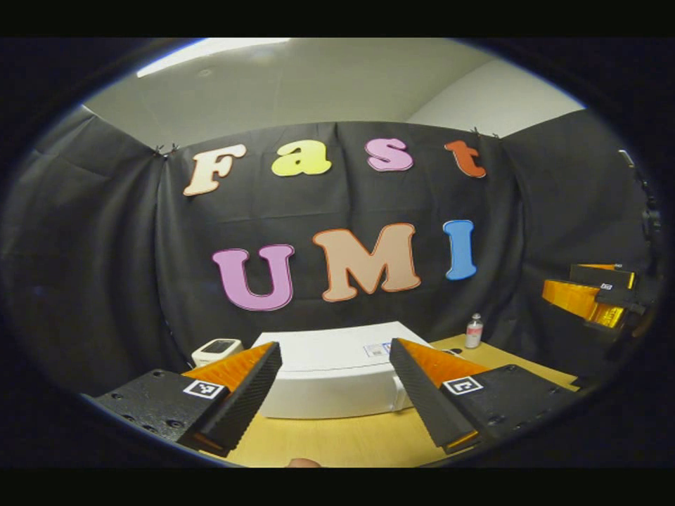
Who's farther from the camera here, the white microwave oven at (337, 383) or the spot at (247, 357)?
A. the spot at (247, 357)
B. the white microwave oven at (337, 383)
B
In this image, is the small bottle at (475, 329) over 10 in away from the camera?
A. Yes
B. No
A
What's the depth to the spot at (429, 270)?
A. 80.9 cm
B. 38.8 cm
A
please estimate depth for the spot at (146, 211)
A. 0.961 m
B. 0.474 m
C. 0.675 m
C
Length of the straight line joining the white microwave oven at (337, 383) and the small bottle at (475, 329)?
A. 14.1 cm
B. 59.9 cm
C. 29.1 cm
B
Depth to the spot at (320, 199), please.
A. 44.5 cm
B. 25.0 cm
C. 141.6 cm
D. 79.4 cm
D
